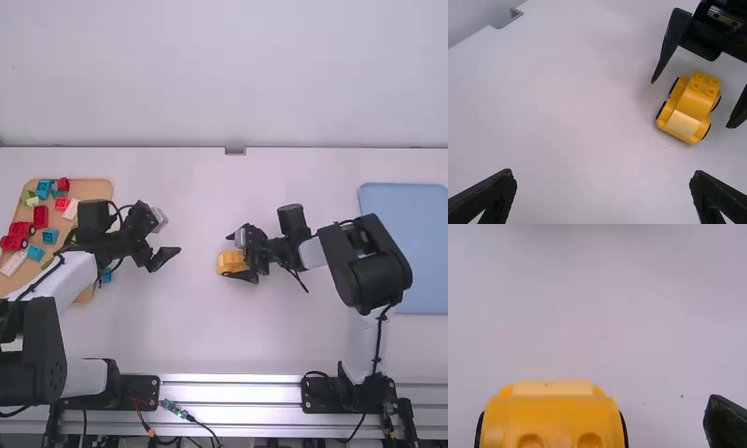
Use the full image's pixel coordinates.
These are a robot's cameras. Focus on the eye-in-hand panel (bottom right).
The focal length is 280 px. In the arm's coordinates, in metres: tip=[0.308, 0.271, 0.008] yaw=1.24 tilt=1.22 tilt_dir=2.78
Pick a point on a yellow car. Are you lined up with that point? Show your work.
Yellow car: pixel (552, 431)
Where the gripper would land if it went straight down: (569, 412)
Offset right in the picture: about -0.006 m
Offset up in the picture: about -0.008 m
Picture right, in the arm's axes = (cos(yaw), sin(yaw)) = (cos(1.24), sin(1.24)) = (0.325, 0.946)
Picture up, in the arm's axes = (-sin(yaw), cos(yaw)) = (-0.946, 0.325)
Move = offset right * picture right + offset up * picture up = -0.006 * (0.325, 0.946) + (-0.008) * (-0.946, 0.325) = (0.006, -0.008) m
Goal = tip + move = (0.308, 0.271) + (0.006, -0.008) = (0.314, 0.263) m
Distance to move = sqrt(0.006^2 + (-0.008)^2) = 0.010 m
Lined up (within 0.02 m)? 0.010 < 0.02, so yes
